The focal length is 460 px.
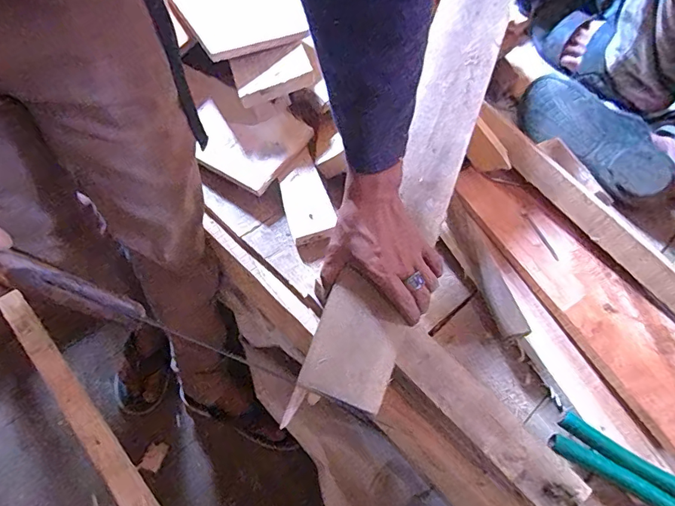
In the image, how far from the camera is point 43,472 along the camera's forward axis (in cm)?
82.2

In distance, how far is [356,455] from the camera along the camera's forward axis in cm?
73.3

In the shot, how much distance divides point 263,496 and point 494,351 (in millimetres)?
537

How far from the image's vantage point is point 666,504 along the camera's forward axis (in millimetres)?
432

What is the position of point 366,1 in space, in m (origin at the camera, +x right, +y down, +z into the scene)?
(0.020, -0.187, 0.363)

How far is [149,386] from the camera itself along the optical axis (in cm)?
89.3

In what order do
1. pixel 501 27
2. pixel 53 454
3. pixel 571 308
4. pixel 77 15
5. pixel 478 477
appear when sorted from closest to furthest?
pixel 77 15
pixel 478 477
pixel 571 308
pixel 501 27
pixel 53 454

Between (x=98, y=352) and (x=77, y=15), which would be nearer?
(x=77, y=15)

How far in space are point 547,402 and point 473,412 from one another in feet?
0.355

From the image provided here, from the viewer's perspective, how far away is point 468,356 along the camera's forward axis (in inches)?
21.72

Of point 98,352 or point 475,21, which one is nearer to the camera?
point 475,21

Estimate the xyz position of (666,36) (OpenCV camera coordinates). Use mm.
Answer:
(469, -305, 708)

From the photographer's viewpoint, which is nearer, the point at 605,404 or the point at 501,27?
the point at 605,404

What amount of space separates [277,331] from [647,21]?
712 millimetres

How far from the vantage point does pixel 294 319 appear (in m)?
0.587

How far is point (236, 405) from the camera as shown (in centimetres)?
86.4

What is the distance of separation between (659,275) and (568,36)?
58.0 cm

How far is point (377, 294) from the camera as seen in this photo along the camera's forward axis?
0.479 m

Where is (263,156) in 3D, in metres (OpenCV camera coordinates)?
(-0.106, -0.134, 0.655)

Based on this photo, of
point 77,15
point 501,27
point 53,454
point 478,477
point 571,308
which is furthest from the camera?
point 53,454

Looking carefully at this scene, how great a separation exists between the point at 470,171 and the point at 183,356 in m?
0.629

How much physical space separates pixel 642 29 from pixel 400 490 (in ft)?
2.710

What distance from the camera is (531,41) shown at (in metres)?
0.959
